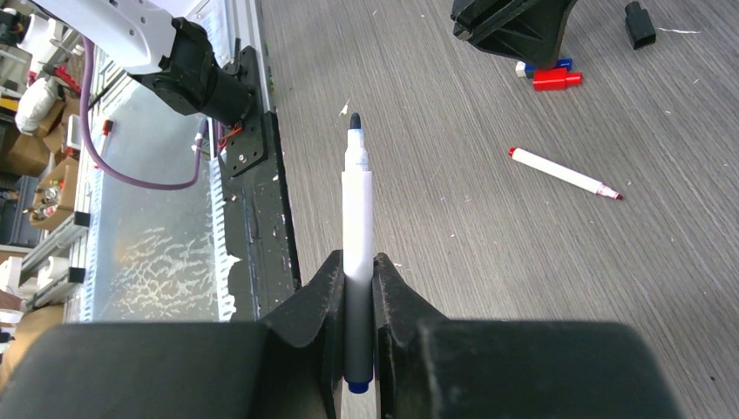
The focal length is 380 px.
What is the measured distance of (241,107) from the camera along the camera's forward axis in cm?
49.7

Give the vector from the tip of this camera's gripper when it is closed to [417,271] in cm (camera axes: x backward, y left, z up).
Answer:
(-18.1, -4.9, -3.3)

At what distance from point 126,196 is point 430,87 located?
594mm

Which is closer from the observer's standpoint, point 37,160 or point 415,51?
point 415,51

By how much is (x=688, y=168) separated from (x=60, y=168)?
3.497 m

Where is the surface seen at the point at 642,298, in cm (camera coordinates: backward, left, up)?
(-23.9, -17.8, -5.4)

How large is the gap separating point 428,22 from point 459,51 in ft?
0.187

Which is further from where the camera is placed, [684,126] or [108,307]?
[108,307]

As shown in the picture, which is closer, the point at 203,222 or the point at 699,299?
the point at 699,299

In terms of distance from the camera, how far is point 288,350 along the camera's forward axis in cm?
4.4

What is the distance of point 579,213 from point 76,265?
862 millimetres

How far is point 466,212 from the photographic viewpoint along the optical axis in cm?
31.8

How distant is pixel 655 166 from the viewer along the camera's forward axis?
0.823 feet

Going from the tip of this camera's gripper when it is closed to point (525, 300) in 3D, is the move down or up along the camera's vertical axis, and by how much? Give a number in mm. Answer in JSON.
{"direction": "down", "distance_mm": 46}

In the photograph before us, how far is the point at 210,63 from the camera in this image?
0.443 meters

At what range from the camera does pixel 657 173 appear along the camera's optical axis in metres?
0.250

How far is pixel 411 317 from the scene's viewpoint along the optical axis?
8.3 centimetres

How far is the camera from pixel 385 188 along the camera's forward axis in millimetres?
371

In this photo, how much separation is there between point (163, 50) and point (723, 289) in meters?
0.500

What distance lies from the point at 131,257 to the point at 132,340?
2.267ft

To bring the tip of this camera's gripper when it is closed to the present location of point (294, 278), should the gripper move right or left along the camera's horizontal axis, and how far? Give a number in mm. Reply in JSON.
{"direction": "left", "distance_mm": 74}

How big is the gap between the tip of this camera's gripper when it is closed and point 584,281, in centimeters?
19.2

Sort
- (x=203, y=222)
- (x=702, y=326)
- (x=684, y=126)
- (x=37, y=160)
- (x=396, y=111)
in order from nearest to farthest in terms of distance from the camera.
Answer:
(x=702, y=326) < (x=684, y=126) < (x=396, y=111) < (x=203, y=222) < (x=37, y=160)

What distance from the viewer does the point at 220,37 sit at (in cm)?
61.7

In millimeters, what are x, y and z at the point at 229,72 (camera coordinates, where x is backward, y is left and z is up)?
(-562, 203, 211)

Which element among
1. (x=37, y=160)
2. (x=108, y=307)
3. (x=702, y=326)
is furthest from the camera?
(x=37, y=160)

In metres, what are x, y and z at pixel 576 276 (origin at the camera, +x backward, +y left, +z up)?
(-0.262, -0.148, -0.043)
